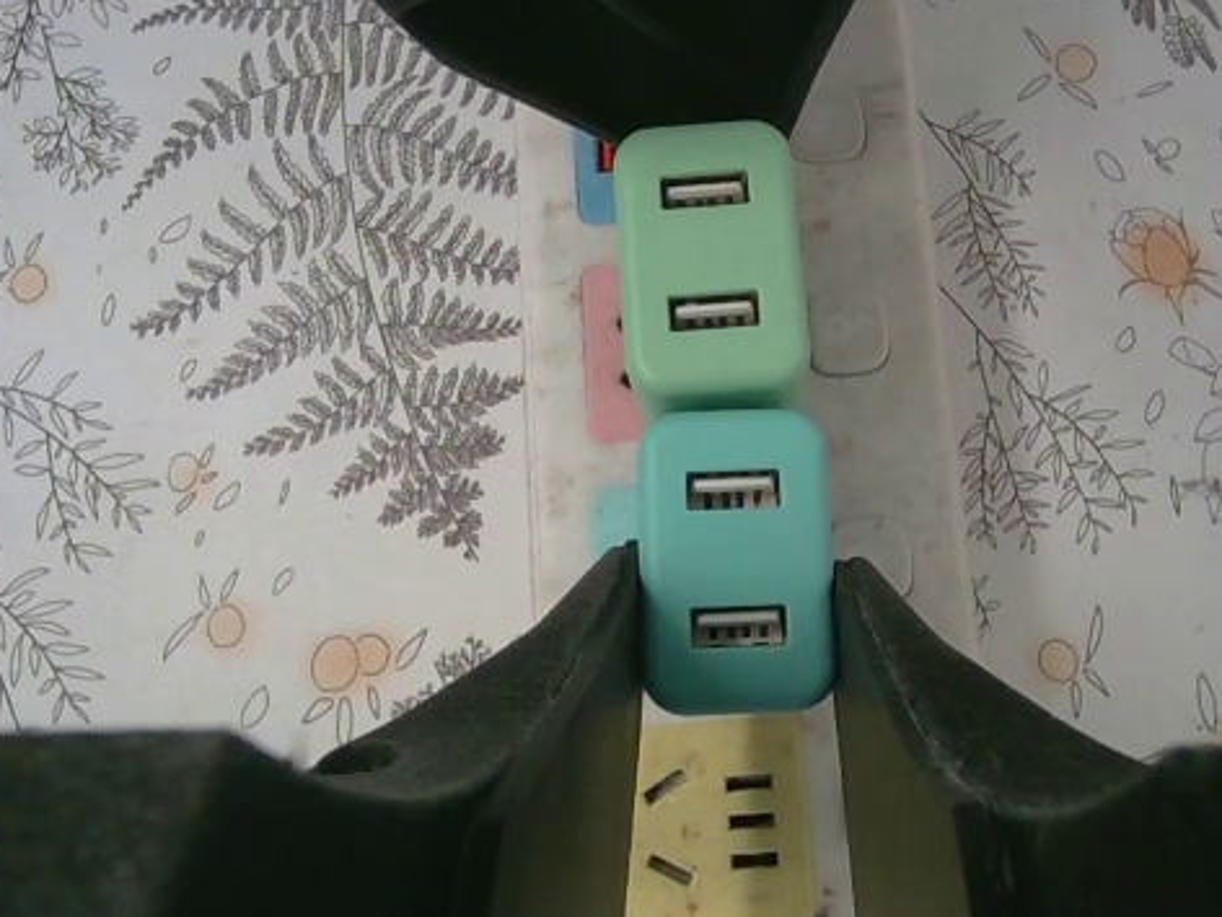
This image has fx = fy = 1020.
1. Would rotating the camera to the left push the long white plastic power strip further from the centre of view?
Yes
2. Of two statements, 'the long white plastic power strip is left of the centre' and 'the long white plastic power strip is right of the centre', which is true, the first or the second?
The second
